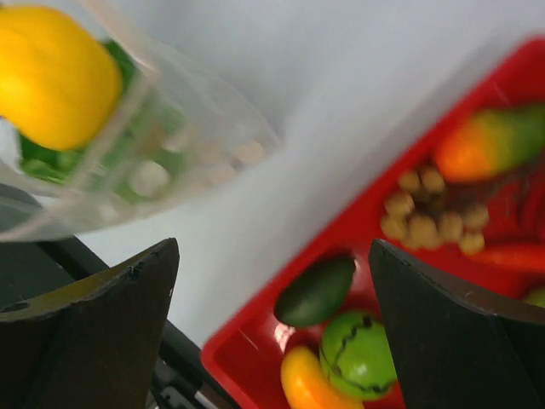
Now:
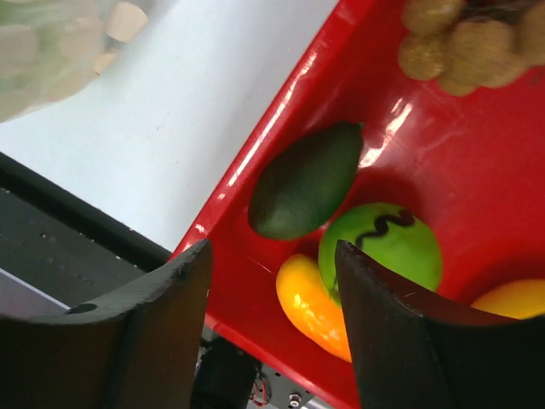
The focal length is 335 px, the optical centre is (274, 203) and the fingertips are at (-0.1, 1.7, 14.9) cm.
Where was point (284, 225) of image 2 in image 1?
[307, 314]
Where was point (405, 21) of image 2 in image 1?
[386, 207]
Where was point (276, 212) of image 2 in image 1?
[301, 305]
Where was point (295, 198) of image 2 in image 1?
[316, 297]
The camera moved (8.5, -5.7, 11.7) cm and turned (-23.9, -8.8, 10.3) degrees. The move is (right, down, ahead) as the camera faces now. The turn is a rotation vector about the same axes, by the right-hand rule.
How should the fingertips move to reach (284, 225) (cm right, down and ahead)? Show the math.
Same point in image 1: (307, 314)
Lens distortion: small
With the camera's turn undone = (307, 314) rotated by (23.9, 8.8, -10.3) degrees = (365, 160)
Parallax in x = 365 − 284 = 81 px
Pixels from centre = 365 − 274 = 91 px
Depth = (focal length × move right − pixels from centre × move ahead) / parallax = (335 × 8.5 − 91 × 11.7) / 81 = (2847.5 − 1064.7) / 81 = 1782.8 / 81 = 22.0 cm
Right of the camera = (x − centre x) × depth / focal length = (284 − 274) × 22.0 / 335 = 0.7 cm
Down from the camera = (y − centre y) × depth / focal length = (225 − 203) × 22.0 / 335 = 1.4 cm
From the fingertips = (right, down, depth) − fingertips = (0.7, 1.4, 22.0) − (-0.1, 1.7, 14.9) = (0.8, -0.3, 7.1) cm
Between the fingers? no
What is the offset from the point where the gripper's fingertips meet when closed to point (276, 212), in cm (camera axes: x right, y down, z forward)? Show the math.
Same point in image 1: (301, 305)
Lens distortion: small
With the camera's turn undone = (301, 305) rotated by (23.9, 8.8, -10.3) degrees = (358, 152)
Parallax in x = 358 − 276 = 82 px
Pixels from centre = 358 − 274 = 84 px
Depth = (focal length × move right − pixels from centre × move ahead) / parallax = (335 × 8.5 − 84 × 11.7) / 82 = (2847.5 − 982.8) / 82 = 1864.7 / 82 = 22.7 cm
Right of the camera = (x − centre x) × depth / focal length = (276 − 274) × 22.7 / 335 = 0.1 cm
Down from the camera = (y − centre y) × depth / focal length = (212 − 203) × 22.7 / 335 = 0.6 cm
From the fingertips = (right, down, depth) − fingertips = (0.1, 0.6, 22.7) − (-0.1, 1.7, 14.9) = (0.2, -1.1, 7.8) cm
Between the fingers? no
